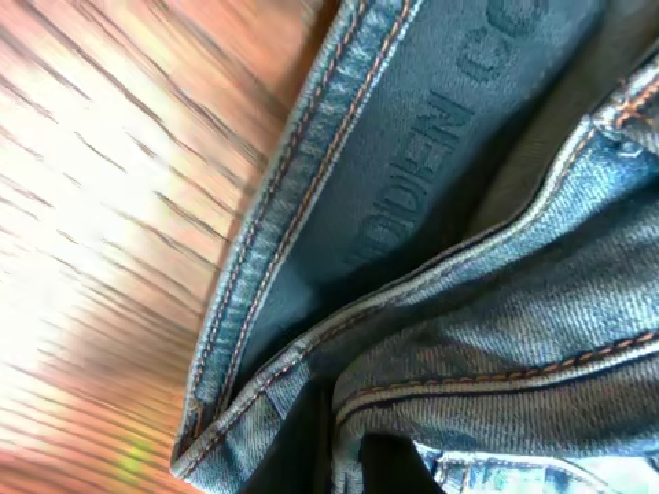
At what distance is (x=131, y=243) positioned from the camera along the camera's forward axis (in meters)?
0.096

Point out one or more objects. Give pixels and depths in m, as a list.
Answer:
- waistband (456, 151): 0.090 m

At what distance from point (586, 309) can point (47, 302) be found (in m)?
0.118

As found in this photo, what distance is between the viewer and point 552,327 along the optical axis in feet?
0.293

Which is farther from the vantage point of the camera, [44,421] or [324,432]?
[44,421]

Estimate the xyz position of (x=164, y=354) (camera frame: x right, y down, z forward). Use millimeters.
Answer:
(-43, 28, 117)

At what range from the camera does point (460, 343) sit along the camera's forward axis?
93mm

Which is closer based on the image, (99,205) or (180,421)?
(99,205)

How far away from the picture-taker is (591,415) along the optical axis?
0.086m

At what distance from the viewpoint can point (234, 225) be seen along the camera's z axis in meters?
0.095

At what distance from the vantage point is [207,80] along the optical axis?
7.8 cm

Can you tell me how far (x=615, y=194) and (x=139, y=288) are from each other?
0.346 feet

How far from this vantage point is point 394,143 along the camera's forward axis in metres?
0.087

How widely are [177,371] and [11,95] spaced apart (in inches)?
2.96

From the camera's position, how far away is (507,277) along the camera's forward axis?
0.313 feet

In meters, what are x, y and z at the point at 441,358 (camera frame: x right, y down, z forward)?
(0.023, 0.023, 0.091)

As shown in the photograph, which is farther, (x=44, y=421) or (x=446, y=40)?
(x=44, y=421)

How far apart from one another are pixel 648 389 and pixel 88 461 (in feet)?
0.517
